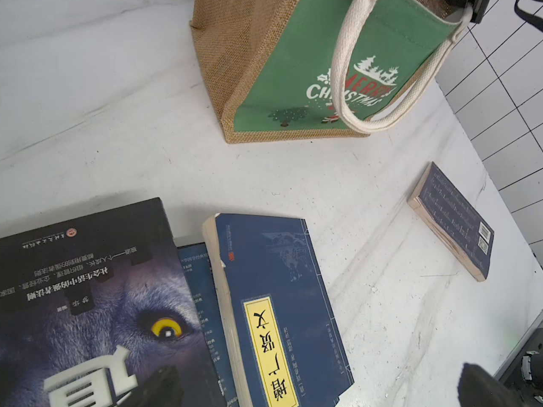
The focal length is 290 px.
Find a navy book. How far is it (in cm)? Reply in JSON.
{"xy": [445, 210], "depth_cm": 50.2}
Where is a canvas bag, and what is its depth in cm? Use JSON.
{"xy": [298, 30], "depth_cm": 24.3}
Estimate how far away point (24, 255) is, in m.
0.199
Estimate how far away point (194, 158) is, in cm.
32.5
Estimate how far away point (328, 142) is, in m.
0.443
